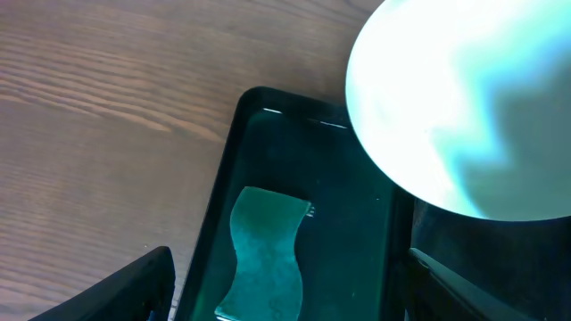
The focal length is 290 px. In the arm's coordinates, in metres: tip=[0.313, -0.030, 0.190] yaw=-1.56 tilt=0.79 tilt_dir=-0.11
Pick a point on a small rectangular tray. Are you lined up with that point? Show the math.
Small rectangular tray: pixel (296, 156)
Spot straight below the gripper: (263, 260)
Gap right in the image ≈ 0.034 m
Gap up in the image ≈ 0.108 m
Image right, in the arm's axes = (cos(yaw), sin(yaw)) = (cos(-1.56), sin(-1.56)) = (0.011, -1.000)
Image up, in the arm's axes = (-sin(yaw), cos(yaw)) = (1.000, 0.011)
Move = gap right × image right + gap up × image up = 0.034 × (0.011, -1.000) + 0.108 × (1.000, 0.011) = (0.108, -0.033) m
New position = tip + move = (0.313, -0.030) + (0.108, -0.033) = (0.421, -0.063) m
Distance to move = √(0.108² + (-0.033)²) = 0.113 m
Lined up (within 0.02 m)? 0.113 ≥ 0.02, so no
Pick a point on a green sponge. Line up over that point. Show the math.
Green sponge: pixel (264, 295)
Spot straight below the gripper: (263, 260)
Gap right in the image ≈ 0.002 m
Gap up in the image ≈ -0.029 m
Image right, in the arm's axes = (cos(yaw), sin(yaw)) = (cos(-1.56), sin(-1.56)) = (0.011, -1.000)
Image up, in the arm's axes = (-sin(yaw), cos(yaw)) = (1.000, 0.011)
Move = gap right × image right + gap up × image up = 0.002 × (0.011, -1.000) + (-0.029) × (1.000, 0.011) = (-0.029, -0.002) m
New position = tip + move = (0.313, -0.030) + (-0.029, -0.002) = (0.284, -0.032) m
Distance to move = √((-0.029)² + (-0.002)²) = 0.029 m
Lined up before moving (within 0.02 m)? 0.029 ≥ 0.02, so no
